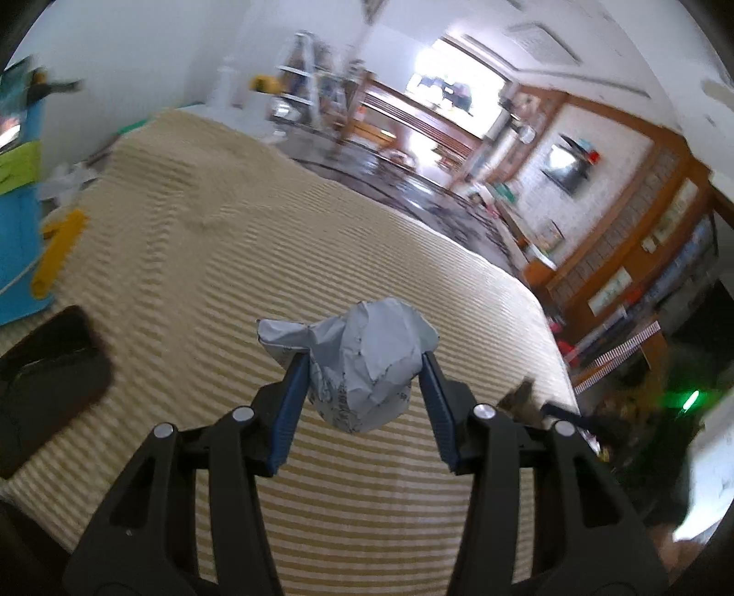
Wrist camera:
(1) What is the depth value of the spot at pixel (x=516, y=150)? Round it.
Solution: 357 centimeters.
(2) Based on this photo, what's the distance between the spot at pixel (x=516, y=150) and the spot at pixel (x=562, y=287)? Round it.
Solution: 256 centimeters.
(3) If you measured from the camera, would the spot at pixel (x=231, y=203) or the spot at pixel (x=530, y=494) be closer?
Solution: The spot at pixel (x=530, y=494).
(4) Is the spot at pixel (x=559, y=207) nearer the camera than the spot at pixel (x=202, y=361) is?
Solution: No.
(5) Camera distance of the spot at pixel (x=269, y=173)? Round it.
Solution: 38 centimeters.
